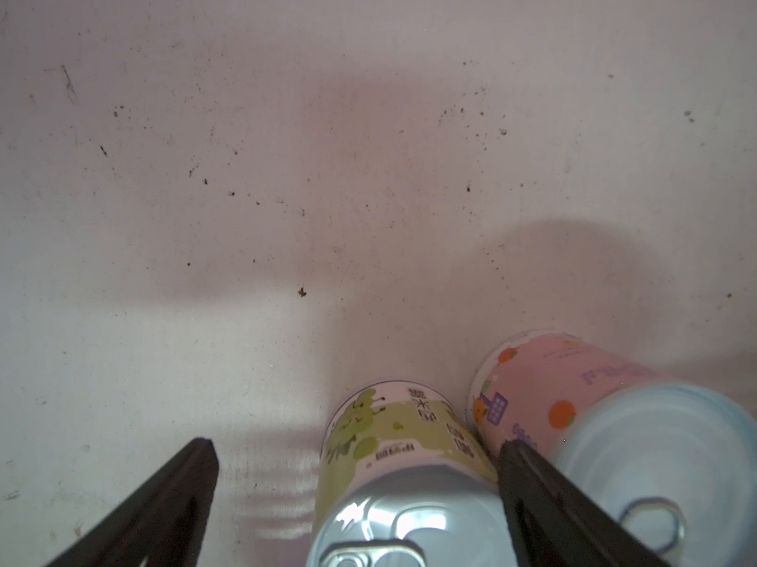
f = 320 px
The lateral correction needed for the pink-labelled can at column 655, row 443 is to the right.
